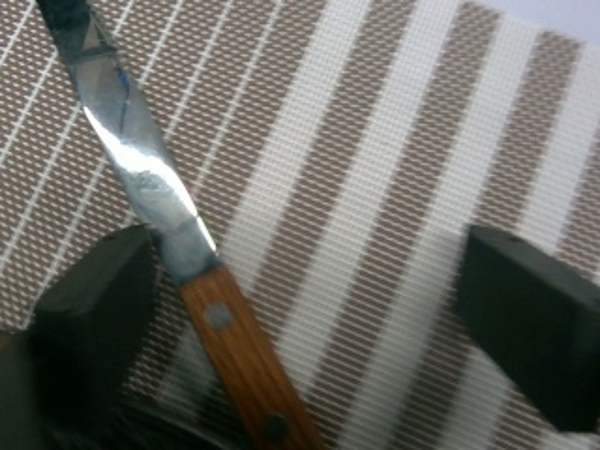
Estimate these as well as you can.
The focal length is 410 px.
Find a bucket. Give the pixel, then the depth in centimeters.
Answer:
Not in the image
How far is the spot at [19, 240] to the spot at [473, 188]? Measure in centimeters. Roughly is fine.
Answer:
12 cm
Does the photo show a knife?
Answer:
Yes
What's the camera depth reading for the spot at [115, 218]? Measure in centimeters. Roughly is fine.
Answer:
10 cm
